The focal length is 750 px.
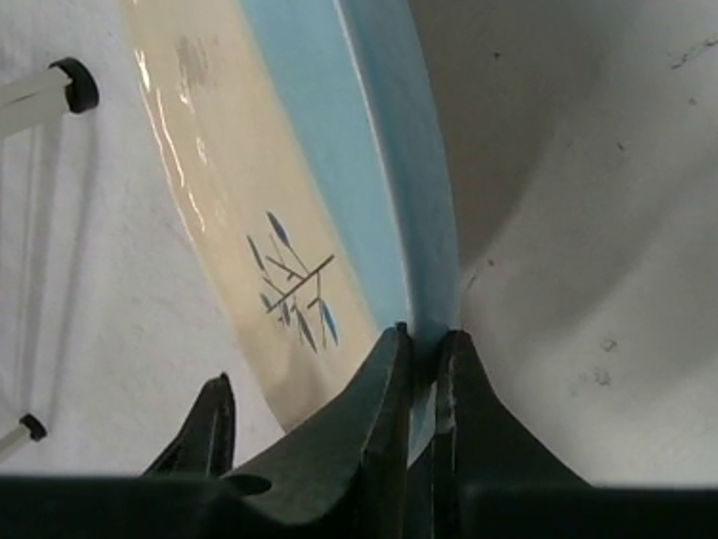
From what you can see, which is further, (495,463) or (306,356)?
(306,356)

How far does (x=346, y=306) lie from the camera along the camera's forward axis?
0.19 metres

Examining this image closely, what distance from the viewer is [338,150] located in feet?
0.55

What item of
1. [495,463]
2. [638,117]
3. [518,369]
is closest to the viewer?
[495,463]

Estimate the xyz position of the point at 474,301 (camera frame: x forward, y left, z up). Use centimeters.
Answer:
(26.6, -4.2, -1.1)

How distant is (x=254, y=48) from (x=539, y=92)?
79mm

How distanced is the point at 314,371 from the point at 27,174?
262 millimetres

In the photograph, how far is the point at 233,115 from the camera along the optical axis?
21.4 centimetres

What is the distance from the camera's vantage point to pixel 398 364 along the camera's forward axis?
122 mm

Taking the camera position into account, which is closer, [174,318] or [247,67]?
[247,67]

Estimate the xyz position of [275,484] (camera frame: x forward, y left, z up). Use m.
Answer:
(0.075, 0.008, -0.021)

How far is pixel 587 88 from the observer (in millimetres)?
198

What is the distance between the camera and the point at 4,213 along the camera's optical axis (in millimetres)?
458

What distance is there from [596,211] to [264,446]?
0.27 metres

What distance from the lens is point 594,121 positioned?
201mm

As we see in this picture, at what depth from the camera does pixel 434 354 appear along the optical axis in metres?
0.13

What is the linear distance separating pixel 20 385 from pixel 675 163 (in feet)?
1.79

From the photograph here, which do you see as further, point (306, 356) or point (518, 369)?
point (518, 369)

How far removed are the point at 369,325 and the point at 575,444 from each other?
0.13 metres

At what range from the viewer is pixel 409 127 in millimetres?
136

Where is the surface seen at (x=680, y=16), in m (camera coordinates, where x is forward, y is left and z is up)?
(0.173, -0.078, 0.062)

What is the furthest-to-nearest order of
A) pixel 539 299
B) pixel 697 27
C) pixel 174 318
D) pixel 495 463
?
pixel 174 318
pixel 539 299
pixel 697 27
pixel 495 463

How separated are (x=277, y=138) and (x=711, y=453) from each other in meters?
0.17
